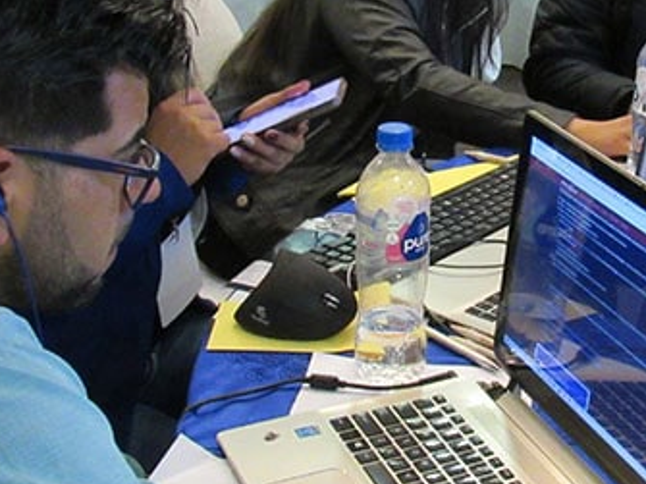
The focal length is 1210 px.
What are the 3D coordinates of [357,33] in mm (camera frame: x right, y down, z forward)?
(62, -370, 2141)

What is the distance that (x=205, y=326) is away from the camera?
2052mm

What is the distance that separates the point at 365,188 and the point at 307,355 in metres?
0.30

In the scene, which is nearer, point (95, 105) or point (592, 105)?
point (95, 105)

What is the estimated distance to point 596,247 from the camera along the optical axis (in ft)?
3.96

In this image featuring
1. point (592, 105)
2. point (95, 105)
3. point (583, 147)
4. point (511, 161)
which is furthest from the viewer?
point (592, 105)

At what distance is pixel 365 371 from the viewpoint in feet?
4.67

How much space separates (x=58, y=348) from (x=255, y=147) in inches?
19.9

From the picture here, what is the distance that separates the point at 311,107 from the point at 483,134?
0.35 meters

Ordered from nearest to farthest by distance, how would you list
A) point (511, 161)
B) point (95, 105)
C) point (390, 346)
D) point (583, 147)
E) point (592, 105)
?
1. point (95, 105)
2. point (583, 147)
3. point (390, 346)
4. point (511, 161)
5. point (592, 105)

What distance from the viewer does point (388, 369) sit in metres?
1.43

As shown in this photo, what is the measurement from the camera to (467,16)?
7.67 ft

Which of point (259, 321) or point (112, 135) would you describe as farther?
point (259, 321)

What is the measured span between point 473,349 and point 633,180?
40 centimetres

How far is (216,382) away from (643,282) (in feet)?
1.73

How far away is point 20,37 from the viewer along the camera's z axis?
95 centimetres

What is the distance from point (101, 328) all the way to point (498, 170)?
0.67m

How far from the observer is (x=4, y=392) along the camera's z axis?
0.82m

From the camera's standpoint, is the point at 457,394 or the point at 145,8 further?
the point at 457,394

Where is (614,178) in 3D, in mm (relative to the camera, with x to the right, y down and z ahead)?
(283, -61, 1157)

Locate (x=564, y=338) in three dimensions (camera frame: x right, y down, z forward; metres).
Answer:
(0.26, 0.10, 1.27)

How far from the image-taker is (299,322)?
148cm

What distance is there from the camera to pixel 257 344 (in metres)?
1.49
